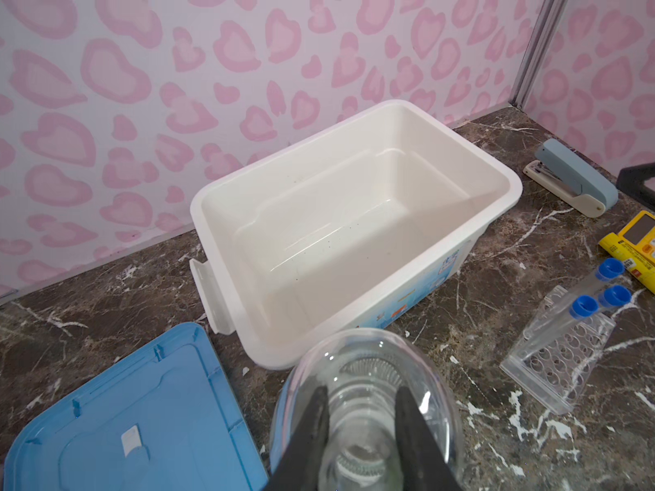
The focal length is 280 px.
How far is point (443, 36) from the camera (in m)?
0.53
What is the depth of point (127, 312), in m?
0.44
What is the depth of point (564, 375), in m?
0.32
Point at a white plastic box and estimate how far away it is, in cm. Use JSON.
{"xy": [336, 229], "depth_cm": 48.7}
